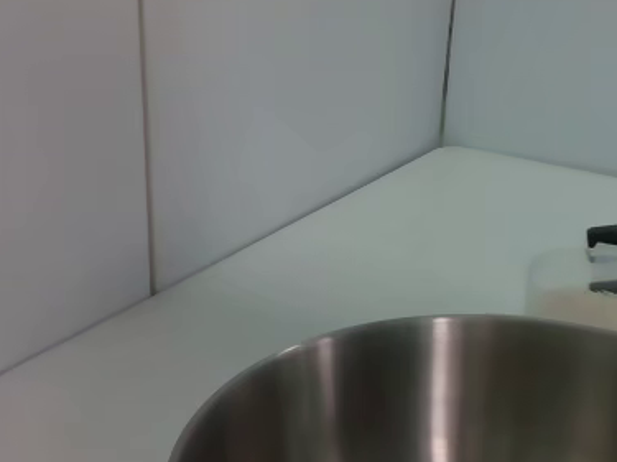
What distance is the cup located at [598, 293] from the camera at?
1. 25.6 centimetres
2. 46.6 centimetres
2
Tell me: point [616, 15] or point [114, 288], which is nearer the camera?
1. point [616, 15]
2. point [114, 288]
2
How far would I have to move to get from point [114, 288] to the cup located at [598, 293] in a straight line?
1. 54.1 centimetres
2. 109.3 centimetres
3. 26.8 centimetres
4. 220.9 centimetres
3
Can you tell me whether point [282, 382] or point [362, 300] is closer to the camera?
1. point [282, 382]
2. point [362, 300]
1
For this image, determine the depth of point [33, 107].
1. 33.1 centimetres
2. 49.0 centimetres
2
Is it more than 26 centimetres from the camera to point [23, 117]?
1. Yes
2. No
1
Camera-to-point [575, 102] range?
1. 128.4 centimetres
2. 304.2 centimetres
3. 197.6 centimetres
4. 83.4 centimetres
4
